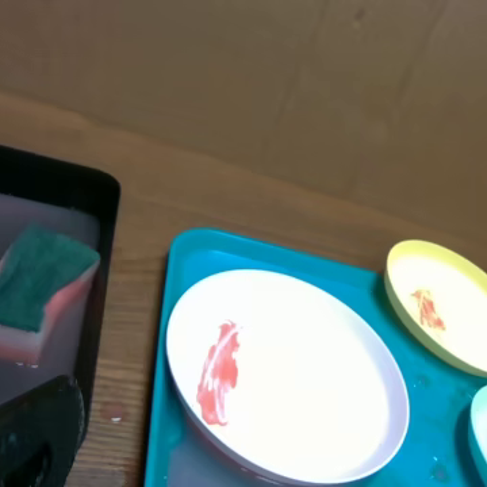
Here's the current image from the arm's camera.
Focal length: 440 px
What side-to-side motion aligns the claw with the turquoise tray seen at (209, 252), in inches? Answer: 3.2 inches left
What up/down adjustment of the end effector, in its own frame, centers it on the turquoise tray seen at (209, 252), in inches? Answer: 4.6 inches down
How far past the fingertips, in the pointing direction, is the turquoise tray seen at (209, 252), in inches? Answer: approx. 11.8 inches
